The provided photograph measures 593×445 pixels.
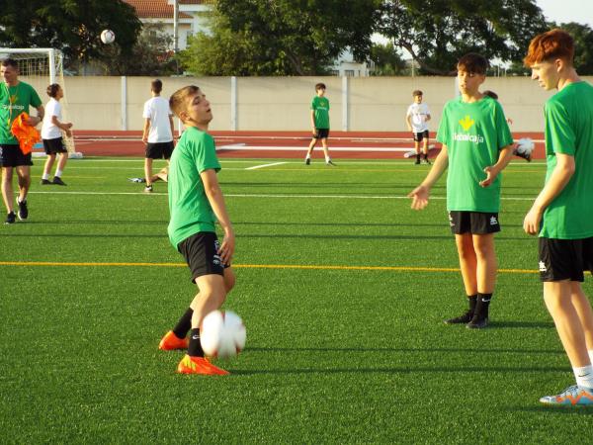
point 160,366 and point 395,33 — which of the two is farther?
point 395,33

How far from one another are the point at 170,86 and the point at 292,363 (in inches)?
1558

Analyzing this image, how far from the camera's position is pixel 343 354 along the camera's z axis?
591cm

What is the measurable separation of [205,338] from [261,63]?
52.6 meters

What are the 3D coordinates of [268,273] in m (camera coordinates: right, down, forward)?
(-0.28, 0.50, 8.80)

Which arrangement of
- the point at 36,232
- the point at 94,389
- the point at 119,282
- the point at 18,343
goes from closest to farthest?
the point at 94,389
the point at 18,343
the point at 119,282
the point at 36,232

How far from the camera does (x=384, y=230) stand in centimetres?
1163

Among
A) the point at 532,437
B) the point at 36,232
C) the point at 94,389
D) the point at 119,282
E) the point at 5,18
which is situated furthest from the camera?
the point at 5,18

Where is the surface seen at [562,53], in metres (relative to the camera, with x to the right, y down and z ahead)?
(1.33, -0.84, 4.51)

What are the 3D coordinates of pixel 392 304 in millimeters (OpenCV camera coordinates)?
(791, 669, 7402)

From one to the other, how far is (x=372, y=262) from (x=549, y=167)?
4.75 m

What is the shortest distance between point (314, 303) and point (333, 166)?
50.2 ft

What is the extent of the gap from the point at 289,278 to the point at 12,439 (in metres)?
4.36

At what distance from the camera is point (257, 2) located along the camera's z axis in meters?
55.1

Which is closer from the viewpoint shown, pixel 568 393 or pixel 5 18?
pixel 568 393

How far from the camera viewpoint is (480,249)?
22.0 feet

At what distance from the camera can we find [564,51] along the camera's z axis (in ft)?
14.8

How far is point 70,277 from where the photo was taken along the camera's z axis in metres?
8.62

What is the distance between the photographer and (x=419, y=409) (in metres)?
4.80

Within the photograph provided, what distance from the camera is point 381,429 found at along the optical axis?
4.51 m

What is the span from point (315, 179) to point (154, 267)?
9.98 metres

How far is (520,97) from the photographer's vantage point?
41125 mm
